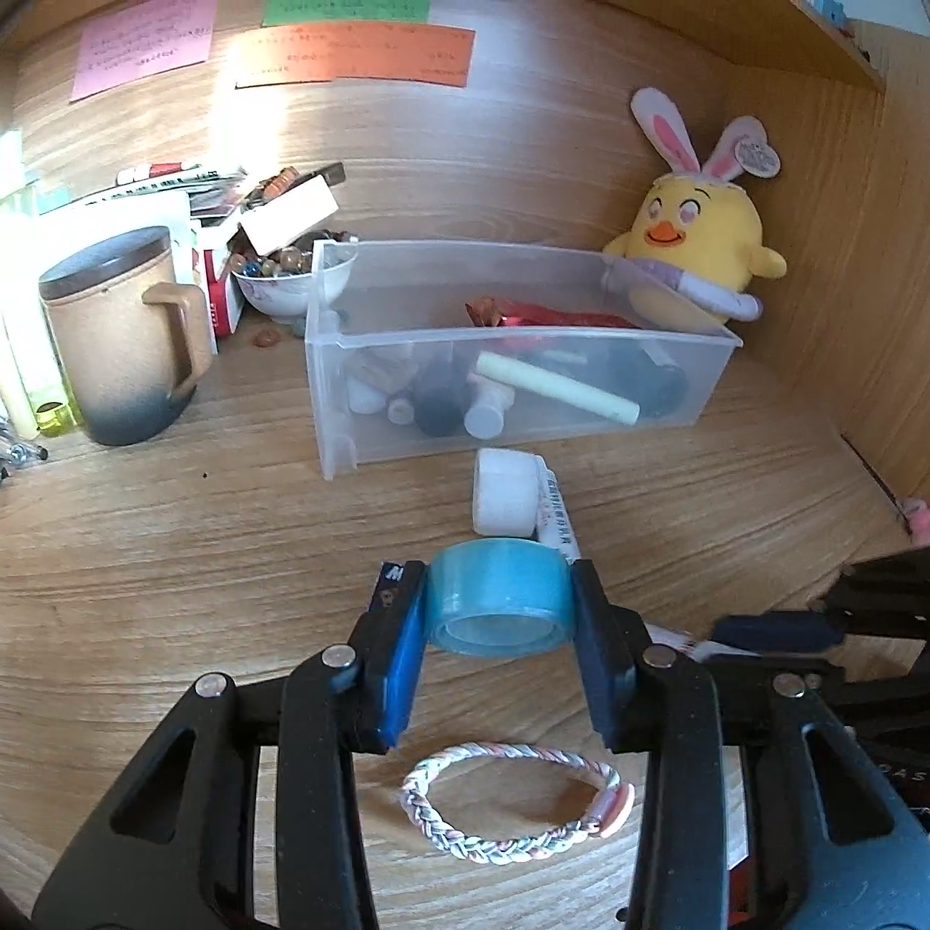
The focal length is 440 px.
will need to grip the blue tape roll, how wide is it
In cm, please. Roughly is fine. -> Approx. 4cm.
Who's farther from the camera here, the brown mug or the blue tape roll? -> The brown mug.
